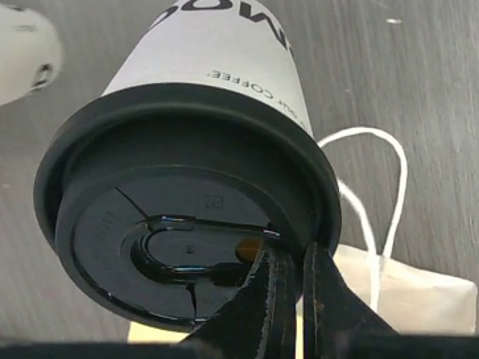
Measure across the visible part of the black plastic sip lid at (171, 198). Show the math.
True span: about 7.5 cm
Edges: (61, 259), (300, 128)
Span in the image = sqrt((300 - 61)^2 + (259 - 128)^2) = 273 px
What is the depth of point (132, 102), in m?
0.126
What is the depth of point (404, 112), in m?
0.352
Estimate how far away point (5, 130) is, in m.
0.418
